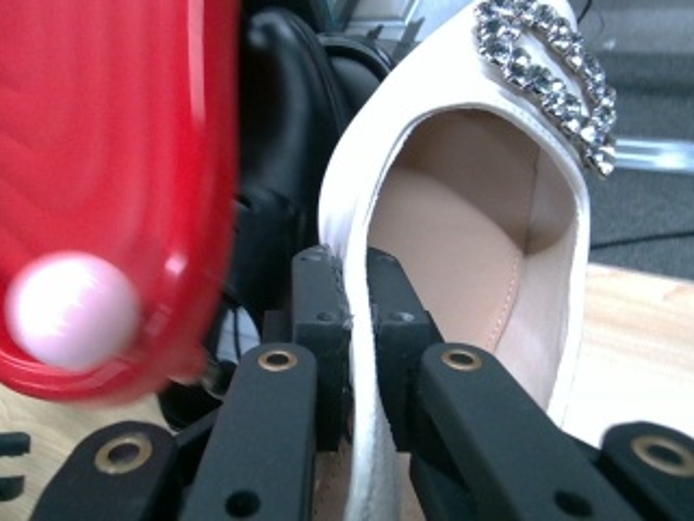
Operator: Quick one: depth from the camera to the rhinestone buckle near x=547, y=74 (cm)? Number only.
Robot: 11.5
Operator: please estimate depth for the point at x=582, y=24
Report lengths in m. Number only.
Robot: 1.455
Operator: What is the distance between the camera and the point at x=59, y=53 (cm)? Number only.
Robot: 17.2
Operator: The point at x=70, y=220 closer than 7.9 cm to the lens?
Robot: no
